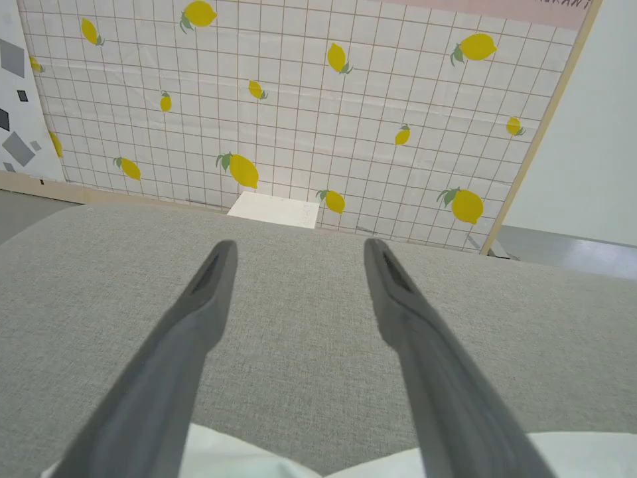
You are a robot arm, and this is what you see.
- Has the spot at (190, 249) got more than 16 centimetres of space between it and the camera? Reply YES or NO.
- YES
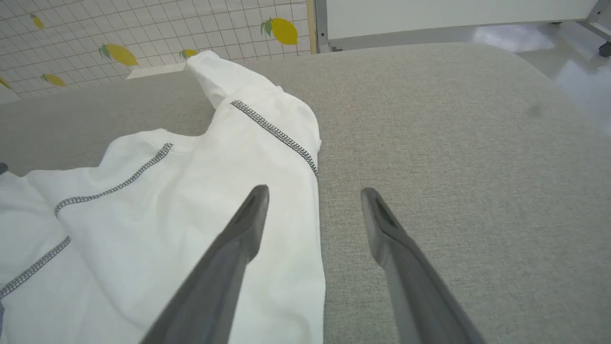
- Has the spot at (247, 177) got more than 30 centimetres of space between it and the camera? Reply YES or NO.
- NO
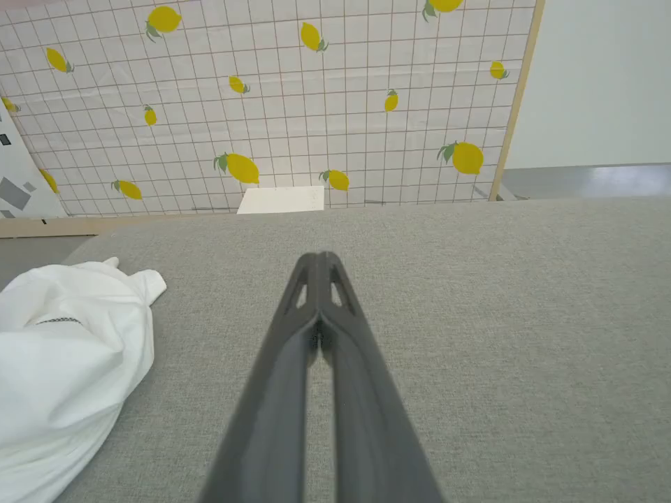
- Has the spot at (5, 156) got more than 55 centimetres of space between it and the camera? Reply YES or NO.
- YES
